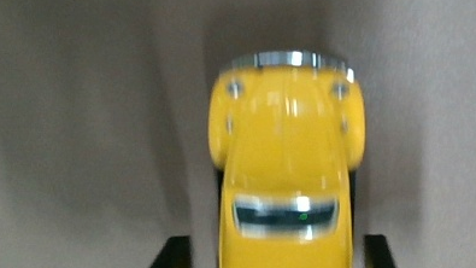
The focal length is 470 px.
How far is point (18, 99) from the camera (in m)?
0.146
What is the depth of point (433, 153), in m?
0.155
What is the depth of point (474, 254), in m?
0.163
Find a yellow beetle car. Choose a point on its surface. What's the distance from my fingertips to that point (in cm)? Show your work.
Where the fingertips would meet: pixel (278, 255), depth ~ 16.4 cm
Yellow beetle car: pixel (286, 108), depth ~ 12.9 cm
Forward = object depth - fingertip depth = 12.9 - 16.4 = -3.5 cm
Right of the fingertips ~ 0.4 cm
Down from the fingertips ~ -5.3 cm
Total distance = sqrt(forward**2 + right**2 + down**2) = sqrt((-3.5)**2 + 0.4**2 + (-5.3)**2) = 6.4 cm
